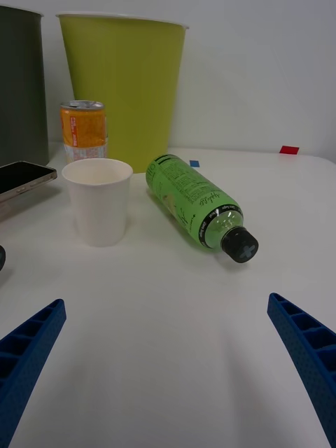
(1) Suppose a toss meant for the white paper cup hit the black phone instead. Did it go wide to the left or right of the target, as seen by the camera?
Solution: left
(2) A point further along the ray from the white paper cup past the black phone lies on which side of the black phone, left or right?
Solution: left
(3) To protect a centred gripper from the gray bin located at (22,84), on which side should a bumper pad go, right or left?
Solution: left
